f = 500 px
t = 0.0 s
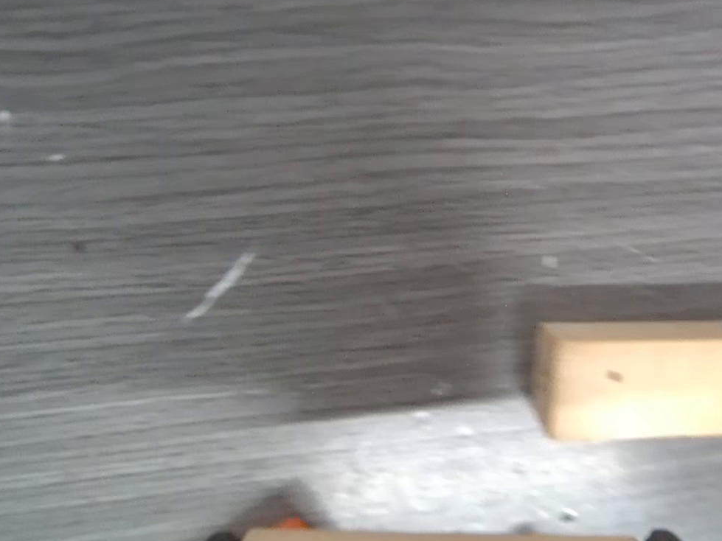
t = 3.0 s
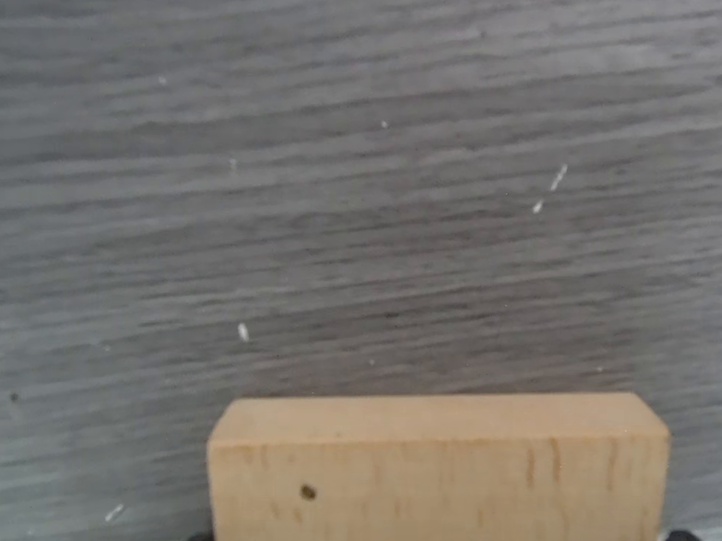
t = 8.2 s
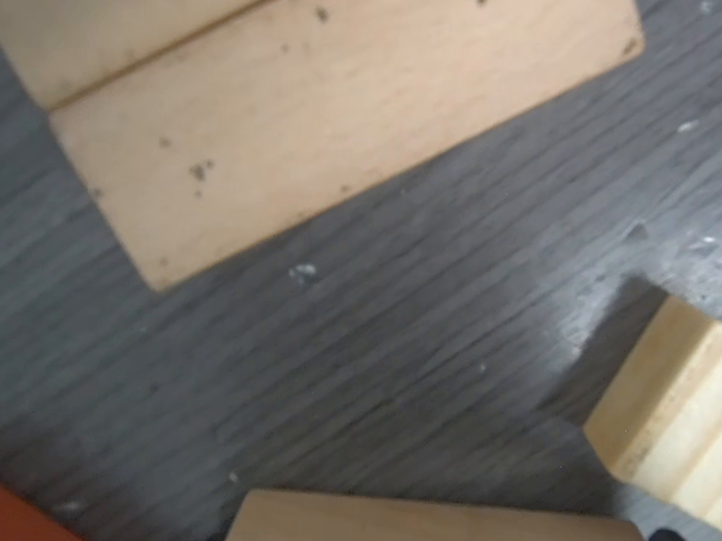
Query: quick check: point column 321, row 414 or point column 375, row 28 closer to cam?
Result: Point column 375, row 28
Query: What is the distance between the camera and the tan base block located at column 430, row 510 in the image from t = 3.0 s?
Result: Approx. 8.0 centimeters
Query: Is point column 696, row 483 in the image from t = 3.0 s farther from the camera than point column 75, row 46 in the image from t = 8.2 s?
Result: Yes
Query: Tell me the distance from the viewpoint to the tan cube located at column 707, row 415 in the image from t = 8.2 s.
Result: Approx. 7.3 centimeters
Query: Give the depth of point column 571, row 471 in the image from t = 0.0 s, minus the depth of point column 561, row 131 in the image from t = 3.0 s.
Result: 5.2 centimeters
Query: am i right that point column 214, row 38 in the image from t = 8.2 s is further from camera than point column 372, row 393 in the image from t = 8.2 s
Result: No
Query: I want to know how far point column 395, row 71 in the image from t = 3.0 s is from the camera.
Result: Approx. 8.1 centimeters
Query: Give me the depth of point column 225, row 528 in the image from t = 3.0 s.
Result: Approx. 8.3 centimeters
